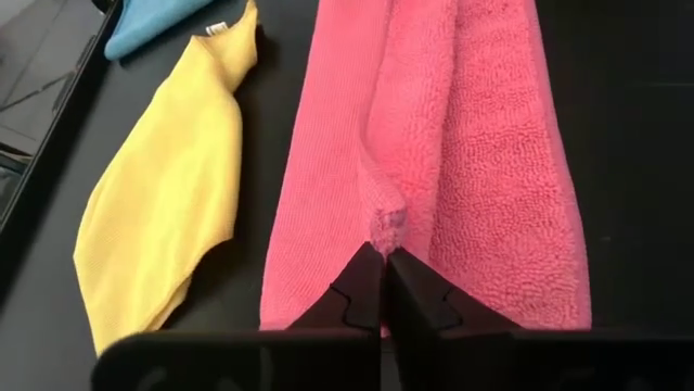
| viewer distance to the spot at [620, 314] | 12.5cm. |
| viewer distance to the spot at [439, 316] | 6.3cm. |
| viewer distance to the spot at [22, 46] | 442.2cm. |
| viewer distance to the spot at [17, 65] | 427.1cm. |
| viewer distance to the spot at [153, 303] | 23.4cm. |
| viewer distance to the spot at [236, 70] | 30.1cm. |
